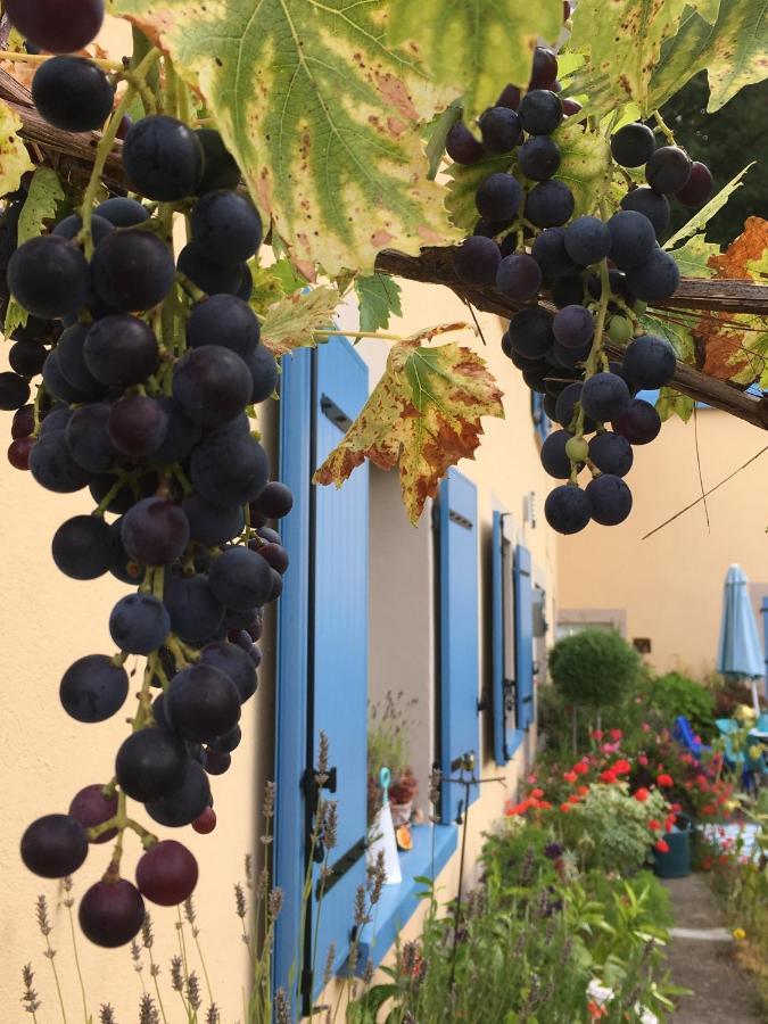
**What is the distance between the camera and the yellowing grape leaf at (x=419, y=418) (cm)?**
60.3 cm.

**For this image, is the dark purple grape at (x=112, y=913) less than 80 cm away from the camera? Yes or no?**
Yes.

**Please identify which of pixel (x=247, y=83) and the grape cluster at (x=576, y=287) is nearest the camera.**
Pixel (x=247, y=83).

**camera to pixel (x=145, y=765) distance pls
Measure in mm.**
369 mm.

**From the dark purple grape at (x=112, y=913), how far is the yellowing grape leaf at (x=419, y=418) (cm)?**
28.1 cm.

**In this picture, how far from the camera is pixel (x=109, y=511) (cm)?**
41.5 cm.

